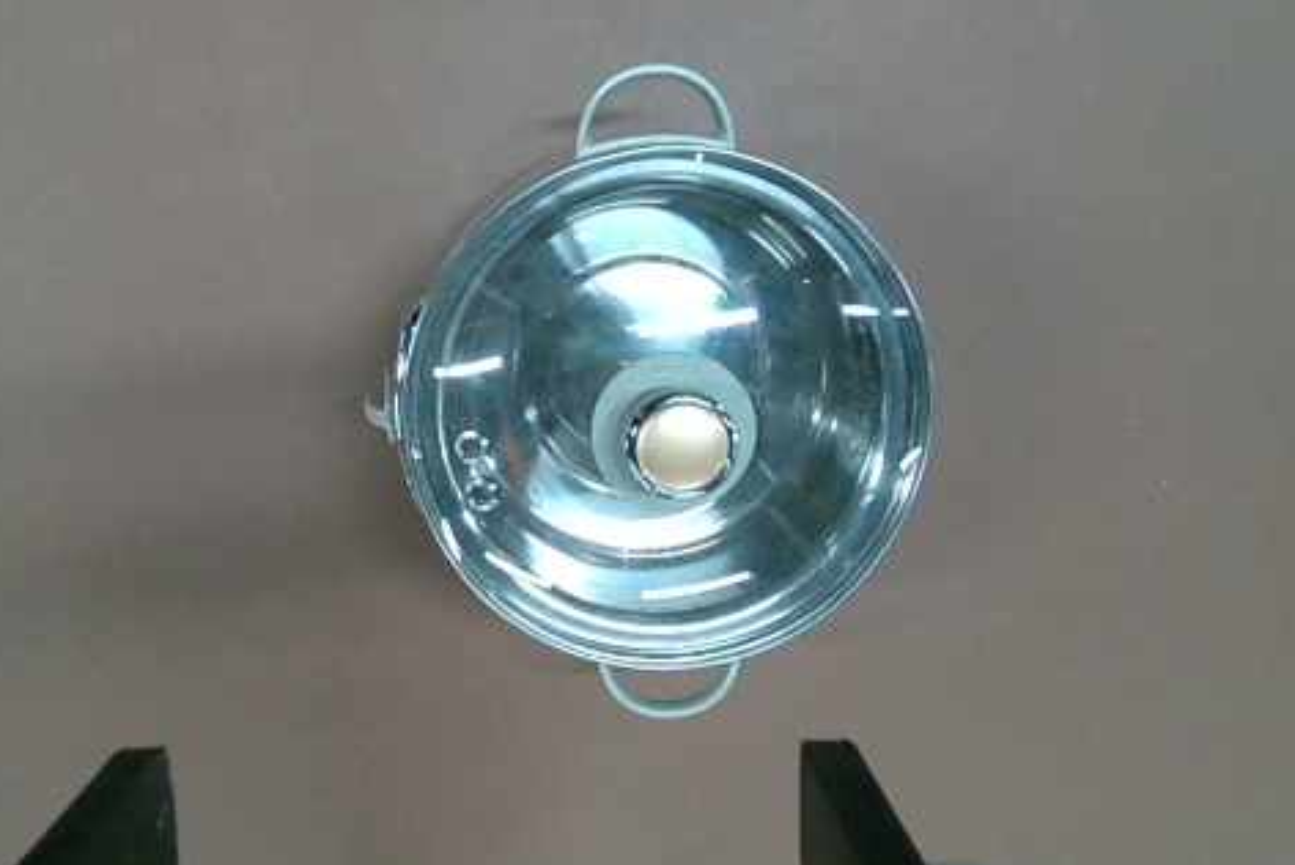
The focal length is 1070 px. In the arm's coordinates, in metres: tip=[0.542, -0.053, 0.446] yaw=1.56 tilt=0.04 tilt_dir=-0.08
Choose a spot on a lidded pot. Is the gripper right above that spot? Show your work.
Lidded pot: pixel (668, 432)
Going straight down, the gripper lands at: (532, 372)
Gap right in the image ≈ 0.056 m
Gap up in the image ≈ -0.004 m
Image right, in the arm's axes = (cos(yaw), sin(yaw)) = (cos(1.56), sin(1.56)) = (0.011, 1.000)
Image up, in the arm's axes = (-sin(yaw), cos(yaw)) = (-1.000, 0.011)
Move = gap right · image right + gap up · image up = 0.056 · (0.011, 1.000) + (-0.004) · (-1.000, 0.011) = (0.005, 0.056) m
Target = tip + move = (0.542, -0.053) + (0.005, 0.056) = (0.547, 0.003) m
Distance to move = √(0.005² + 0.056²) = 0.056 m
Lined up (within 0.02 m)? 0.056 ≥ 0.02, so no
